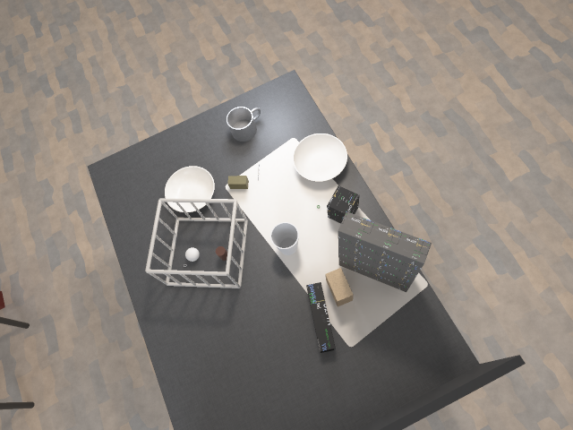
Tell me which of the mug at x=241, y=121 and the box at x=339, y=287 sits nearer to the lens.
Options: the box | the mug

the box

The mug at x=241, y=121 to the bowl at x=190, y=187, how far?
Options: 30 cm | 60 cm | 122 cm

30 cm

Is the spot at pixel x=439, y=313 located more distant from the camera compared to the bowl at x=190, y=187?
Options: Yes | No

No

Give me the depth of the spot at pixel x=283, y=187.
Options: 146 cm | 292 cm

146 cm

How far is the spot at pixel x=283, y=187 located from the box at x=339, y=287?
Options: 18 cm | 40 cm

40 cm

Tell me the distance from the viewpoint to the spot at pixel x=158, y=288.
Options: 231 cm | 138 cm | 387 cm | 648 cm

138 cm

